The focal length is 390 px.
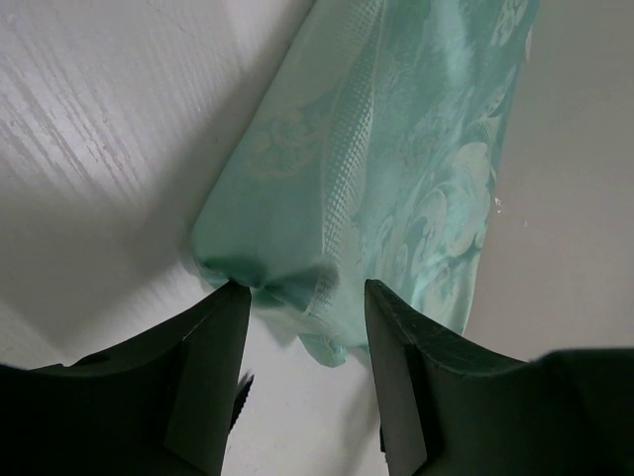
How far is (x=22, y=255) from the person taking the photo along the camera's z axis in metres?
0.106

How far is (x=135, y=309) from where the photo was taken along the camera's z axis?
0.141 m

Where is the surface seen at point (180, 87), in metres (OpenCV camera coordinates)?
(-0.048, -0.053, 0.132)

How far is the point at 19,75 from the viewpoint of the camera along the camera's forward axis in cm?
9.6

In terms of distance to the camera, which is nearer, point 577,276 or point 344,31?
point 344,31

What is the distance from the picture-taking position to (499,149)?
0.367m

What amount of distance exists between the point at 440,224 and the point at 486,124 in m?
0.091

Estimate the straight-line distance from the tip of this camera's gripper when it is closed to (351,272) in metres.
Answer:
0.026

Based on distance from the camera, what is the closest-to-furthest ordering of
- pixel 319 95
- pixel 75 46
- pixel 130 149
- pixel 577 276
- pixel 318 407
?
pixel 75 46 → pixel 130 149 → pixel 319 95 → pixel 318 407 → pixel 577 276

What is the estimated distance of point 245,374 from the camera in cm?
20.6

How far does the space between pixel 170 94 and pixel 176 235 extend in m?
0.050

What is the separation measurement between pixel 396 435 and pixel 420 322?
27mm

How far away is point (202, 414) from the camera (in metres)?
0.091

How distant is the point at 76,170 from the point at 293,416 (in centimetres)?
21.6

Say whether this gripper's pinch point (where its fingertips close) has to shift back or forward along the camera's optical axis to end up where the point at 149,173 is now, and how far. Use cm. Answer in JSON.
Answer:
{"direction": "back", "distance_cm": 1.8}

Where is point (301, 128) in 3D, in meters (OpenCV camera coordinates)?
(-0.007, -0.043, 0.144)

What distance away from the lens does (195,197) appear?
150 mm

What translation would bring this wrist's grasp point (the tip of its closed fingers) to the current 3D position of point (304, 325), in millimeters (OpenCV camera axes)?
(-1, 20, 24)

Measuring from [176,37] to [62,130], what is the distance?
1.88 inches

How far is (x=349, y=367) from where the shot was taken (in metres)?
0.324

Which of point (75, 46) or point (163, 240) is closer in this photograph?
point (75, 46)

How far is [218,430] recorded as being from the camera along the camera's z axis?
105 millimetres

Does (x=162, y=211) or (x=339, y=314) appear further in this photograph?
(x=339, y=314)

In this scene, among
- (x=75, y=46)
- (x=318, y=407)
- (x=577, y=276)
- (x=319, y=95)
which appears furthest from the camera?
(x=577, y=276)

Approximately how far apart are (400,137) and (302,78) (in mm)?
62

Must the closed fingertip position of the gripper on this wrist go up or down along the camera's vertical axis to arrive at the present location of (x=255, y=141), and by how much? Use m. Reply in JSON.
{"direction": "up", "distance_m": 0.055}

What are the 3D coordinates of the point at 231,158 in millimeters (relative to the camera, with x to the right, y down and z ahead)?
(-34, -33, 151)
